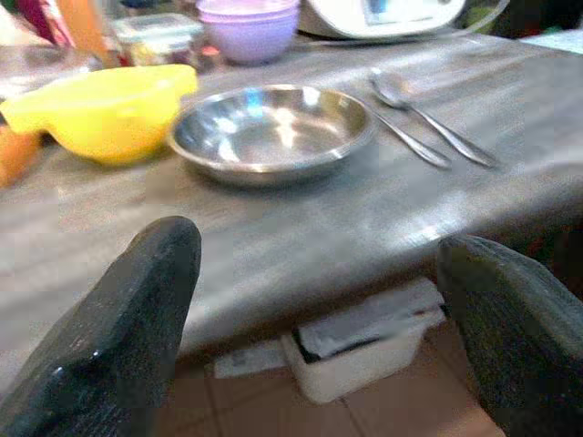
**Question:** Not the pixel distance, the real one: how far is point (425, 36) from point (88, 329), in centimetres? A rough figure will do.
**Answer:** about 63 cm

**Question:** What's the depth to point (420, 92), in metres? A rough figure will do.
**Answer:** about 0.39 m

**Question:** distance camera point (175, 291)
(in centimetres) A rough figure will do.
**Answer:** about 8 cm

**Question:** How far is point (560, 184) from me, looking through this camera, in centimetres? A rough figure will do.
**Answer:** about 25 cm

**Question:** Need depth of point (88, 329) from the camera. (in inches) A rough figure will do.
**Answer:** about 2 in

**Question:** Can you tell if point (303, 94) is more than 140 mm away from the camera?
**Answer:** yes

